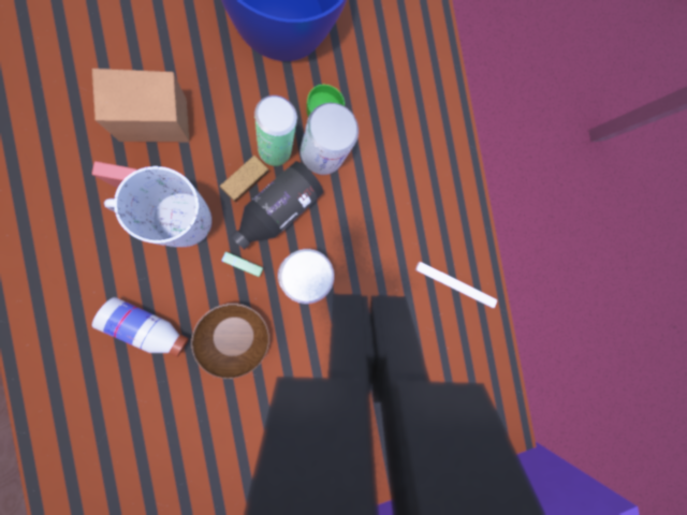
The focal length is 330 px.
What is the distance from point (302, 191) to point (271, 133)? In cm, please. 9.9
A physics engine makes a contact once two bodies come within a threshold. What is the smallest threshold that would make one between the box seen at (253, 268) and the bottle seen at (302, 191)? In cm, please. 1.6
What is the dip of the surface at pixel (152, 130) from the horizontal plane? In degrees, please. 90
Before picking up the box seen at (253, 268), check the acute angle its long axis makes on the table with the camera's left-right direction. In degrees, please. 24
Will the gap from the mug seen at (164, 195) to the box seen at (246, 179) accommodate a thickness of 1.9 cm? Yes
